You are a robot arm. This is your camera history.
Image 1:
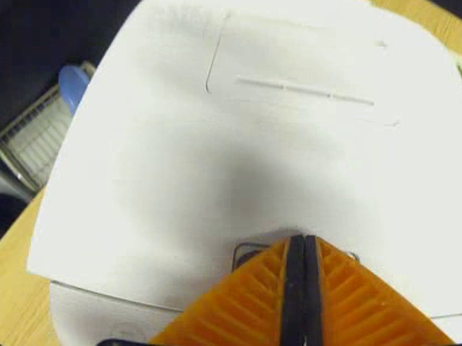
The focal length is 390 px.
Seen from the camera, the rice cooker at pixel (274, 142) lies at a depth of 20 cm.
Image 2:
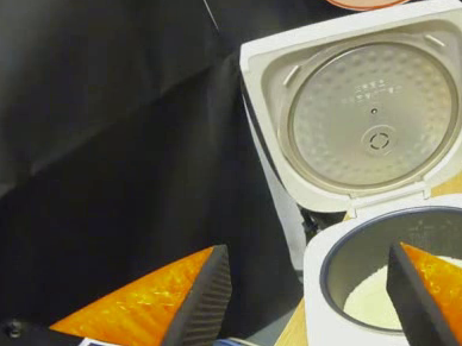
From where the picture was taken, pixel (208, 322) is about 12 cm away.
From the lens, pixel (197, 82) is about 88 cm away.
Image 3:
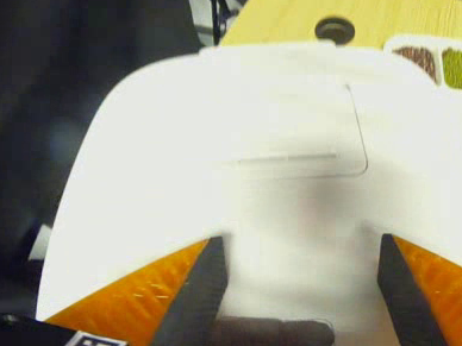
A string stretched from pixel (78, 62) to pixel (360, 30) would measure 60 cm.
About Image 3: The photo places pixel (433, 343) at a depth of 8 cm.
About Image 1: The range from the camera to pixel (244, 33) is 23 cm.
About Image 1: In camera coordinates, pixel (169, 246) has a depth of 17 cm.
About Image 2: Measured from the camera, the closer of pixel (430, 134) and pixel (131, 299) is pixel (131, 299).
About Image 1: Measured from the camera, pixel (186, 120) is 20 cm away.
